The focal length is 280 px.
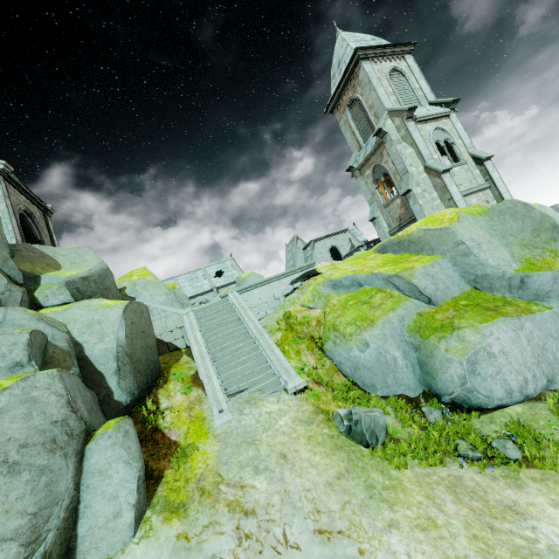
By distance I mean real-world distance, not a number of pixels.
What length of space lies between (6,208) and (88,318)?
339 inches

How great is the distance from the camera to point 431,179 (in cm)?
1866

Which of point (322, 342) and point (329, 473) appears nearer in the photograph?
point (329, 473)

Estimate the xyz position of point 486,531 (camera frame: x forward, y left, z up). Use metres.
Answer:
(5.66, -4.20, -5.10)

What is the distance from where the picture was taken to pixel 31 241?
53.0 feet

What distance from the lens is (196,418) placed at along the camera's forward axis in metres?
9.03

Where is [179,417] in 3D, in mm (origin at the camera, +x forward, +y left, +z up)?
(9125, 3265, -4520)

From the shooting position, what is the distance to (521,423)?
8.51 metres

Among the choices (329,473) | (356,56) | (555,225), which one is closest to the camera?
(329,473)

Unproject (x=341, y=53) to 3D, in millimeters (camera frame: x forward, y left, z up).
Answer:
(22922, -5122, 18517)

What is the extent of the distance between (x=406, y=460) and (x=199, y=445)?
555cm

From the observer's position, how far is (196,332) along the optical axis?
12836 mm

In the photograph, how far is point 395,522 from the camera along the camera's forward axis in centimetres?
578

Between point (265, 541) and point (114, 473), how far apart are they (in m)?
3.53

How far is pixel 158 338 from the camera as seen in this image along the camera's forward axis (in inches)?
538

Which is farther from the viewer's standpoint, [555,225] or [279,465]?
[555,225]

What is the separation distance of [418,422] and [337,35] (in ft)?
98.4

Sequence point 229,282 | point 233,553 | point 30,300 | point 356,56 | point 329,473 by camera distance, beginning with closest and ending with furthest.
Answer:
point 233,553 < point 329,473 < point 30,300 < point 356,56 < point 229,282

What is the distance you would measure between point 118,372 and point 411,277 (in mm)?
11219

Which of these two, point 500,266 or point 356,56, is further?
point 356,56

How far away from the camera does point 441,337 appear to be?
945cm

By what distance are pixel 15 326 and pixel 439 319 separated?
1294 cm

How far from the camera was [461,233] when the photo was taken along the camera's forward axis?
1171 cm
